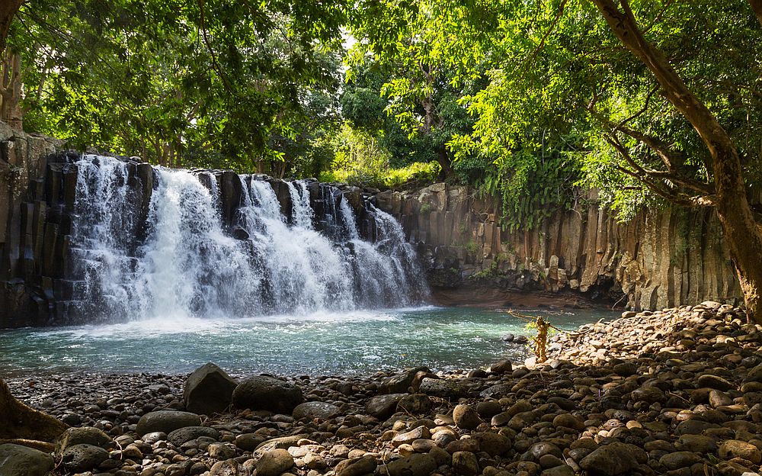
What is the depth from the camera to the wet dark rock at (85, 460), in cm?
285.5
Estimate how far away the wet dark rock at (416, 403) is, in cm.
414.1
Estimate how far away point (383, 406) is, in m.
4.223
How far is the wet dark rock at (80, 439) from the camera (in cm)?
316.8
